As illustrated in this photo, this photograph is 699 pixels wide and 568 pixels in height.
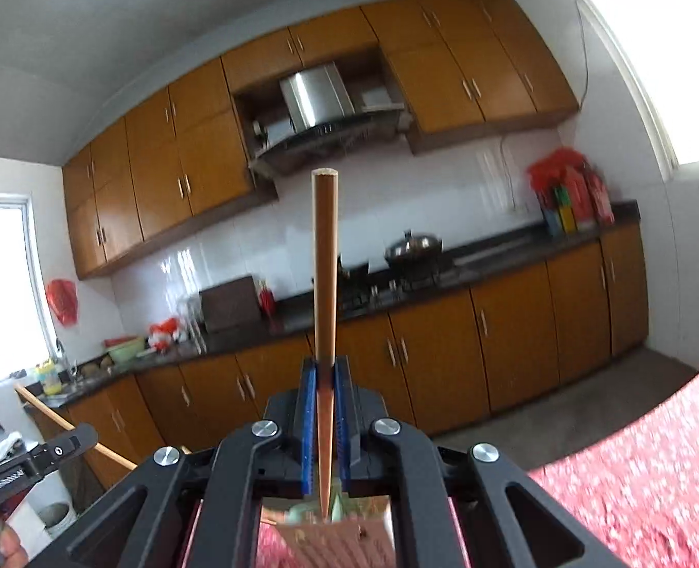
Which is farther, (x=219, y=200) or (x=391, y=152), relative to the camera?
(x=391, y=152)

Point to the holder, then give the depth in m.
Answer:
(341, 543), 0.267 m

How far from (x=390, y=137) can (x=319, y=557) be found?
6.414ft

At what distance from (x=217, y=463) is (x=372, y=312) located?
1340mm

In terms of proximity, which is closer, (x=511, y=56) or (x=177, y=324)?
(x=511, y=56)

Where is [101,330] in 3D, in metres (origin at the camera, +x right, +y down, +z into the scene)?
(-1.926, 0.364, 1.912)

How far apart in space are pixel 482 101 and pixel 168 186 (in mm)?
1871

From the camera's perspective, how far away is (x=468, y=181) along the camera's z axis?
1.84 meters

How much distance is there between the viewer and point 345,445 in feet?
0.24

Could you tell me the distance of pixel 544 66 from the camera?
1340mm

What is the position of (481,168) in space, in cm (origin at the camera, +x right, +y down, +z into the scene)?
(85.5, -73.6, 182.0)

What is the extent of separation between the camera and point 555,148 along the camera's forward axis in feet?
5.72

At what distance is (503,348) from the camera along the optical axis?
4.476ft

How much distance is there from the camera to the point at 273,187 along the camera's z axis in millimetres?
1881

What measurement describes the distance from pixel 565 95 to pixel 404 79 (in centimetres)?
103.9

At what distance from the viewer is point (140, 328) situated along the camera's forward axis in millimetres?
2161

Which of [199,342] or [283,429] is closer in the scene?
[283,429]

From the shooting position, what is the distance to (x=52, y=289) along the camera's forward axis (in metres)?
1.45
